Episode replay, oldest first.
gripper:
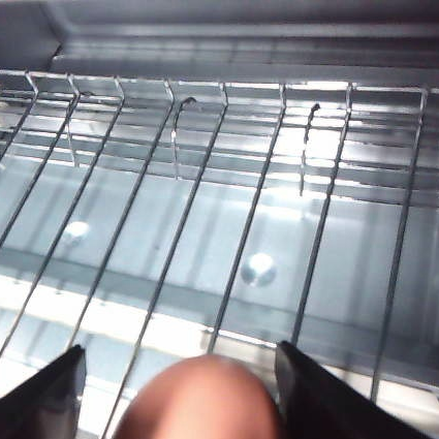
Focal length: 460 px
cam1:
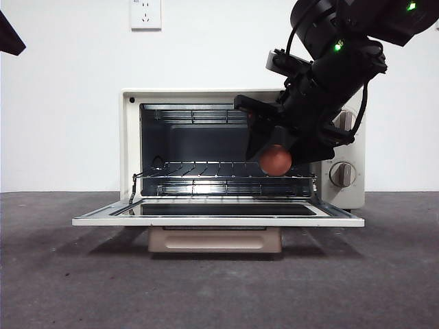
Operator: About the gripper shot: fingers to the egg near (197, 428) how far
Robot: 0.031 meters.
